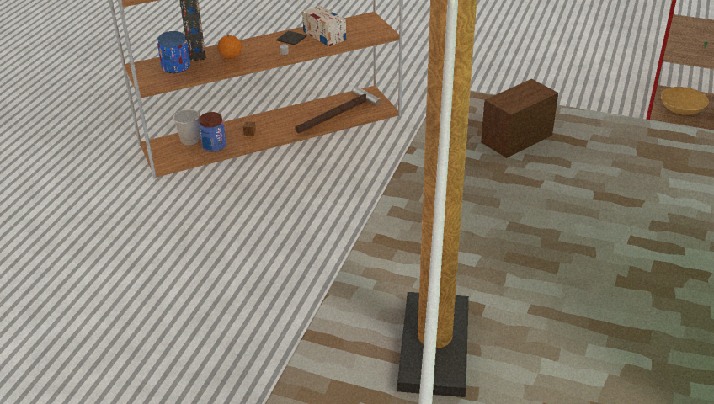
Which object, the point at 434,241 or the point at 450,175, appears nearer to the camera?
the point at 434,241

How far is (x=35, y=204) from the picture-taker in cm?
241.2

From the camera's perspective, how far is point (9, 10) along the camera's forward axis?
342.0 centimetres

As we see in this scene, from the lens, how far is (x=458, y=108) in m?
0.56

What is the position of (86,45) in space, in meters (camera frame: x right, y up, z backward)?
(-0.996, 0.578, -3.173)

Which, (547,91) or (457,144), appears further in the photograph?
(547,91)

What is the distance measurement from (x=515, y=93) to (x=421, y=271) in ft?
1.13

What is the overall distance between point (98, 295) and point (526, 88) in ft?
4.83

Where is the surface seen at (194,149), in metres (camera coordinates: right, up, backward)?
(-0.490, 0.158, -2.593)

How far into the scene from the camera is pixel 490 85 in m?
2.89

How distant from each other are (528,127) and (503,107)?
0.132ft

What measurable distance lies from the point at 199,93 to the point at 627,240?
2.24m

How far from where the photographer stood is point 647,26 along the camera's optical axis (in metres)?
3.22

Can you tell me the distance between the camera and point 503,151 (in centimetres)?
93.3

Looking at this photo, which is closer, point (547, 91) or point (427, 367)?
point (427, 367)

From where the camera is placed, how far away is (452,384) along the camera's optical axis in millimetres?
668

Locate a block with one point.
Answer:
(519, 117)

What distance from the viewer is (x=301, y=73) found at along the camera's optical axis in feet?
9.77
